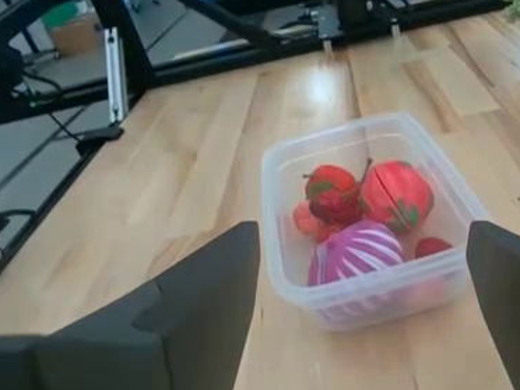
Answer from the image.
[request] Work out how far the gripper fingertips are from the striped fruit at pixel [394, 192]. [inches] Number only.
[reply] 7.2
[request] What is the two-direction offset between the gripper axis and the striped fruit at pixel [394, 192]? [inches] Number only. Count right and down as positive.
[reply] [1.2, 2.6]
